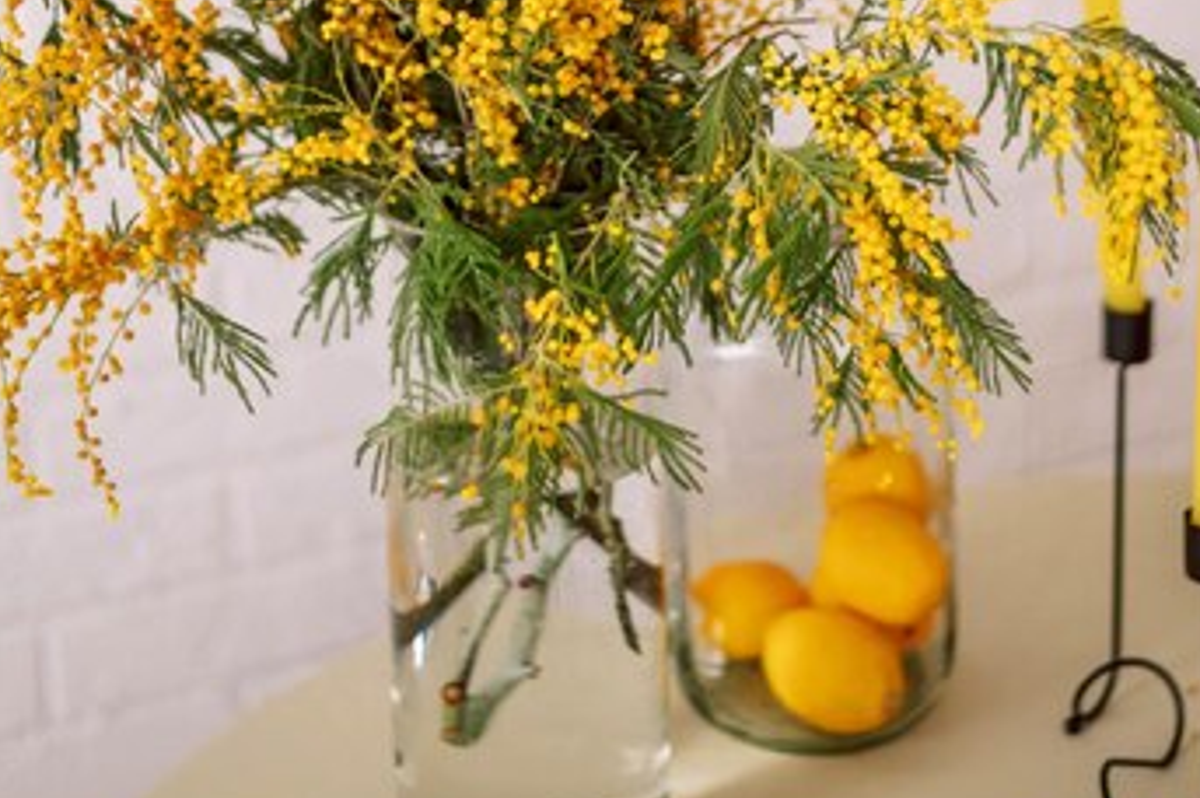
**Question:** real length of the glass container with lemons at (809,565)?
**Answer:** roughly 0.20 metres

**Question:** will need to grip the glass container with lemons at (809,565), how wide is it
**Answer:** roughly 0.13 metres

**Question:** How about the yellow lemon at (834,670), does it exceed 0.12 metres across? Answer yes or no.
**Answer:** no

